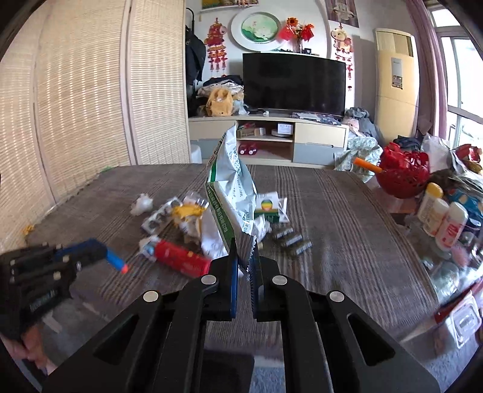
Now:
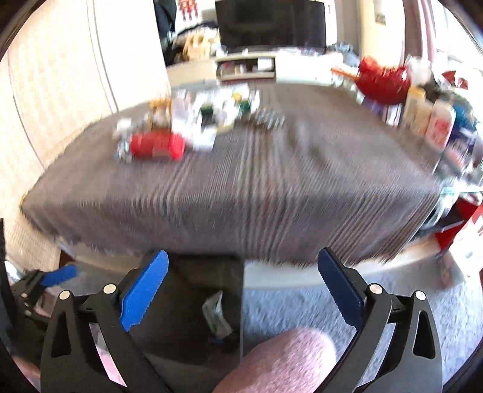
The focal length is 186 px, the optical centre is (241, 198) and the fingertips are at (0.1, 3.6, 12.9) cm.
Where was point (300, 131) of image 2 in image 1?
[325, 260]
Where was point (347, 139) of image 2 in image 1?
[366, 267]
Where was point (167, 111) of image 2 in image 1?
[198, 225]
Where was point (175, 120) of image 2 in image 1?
[206, 240]
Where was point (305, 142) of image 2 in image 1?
[329, 275]
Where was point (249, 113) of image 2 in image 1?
[278, 222]
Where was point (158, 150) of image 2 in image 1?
[187, 272]
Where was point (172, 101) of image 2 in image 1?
[202, 213]
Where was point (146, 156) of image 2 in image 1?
[173, 269]
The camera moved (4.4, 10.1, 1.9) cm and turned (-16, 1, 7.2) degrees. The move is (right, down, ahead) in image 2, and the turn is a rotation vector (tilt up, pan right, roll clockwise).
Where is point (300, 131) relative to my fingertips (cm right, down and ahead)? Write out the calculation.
Same point in image 1: (325, 260)
Lens distortion: too large to triangulate
Depth by eye ≈ 25.1 cm
Right of the camera ≈ 8.7 cm
Down from the camera ≈ -9.8 cm
Offset = (right, down, depth) - fingertips = (8.7, -9.8, 25.1) - (0.1, 3.6, 12.9) = (8.6, -13.4, 12.2) cm
Between the fingers? no
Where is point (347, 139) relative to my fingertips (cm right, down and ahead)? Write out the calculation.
Same point in image 1: (366, 267)
Lens distortion: too large to triangulate
Depth by eye ≈ 22.8 cm
Right of the camera ≈ 15.4 cm
Down from the camera ≈ -8.5 cm
Offset = (right, down, depth) - fingertips = (15.4, -8.5, 22.8) - (0.1, 3.6, 12.9) = (15.3, -12.1, 9.9) cm
Between the fingers? no
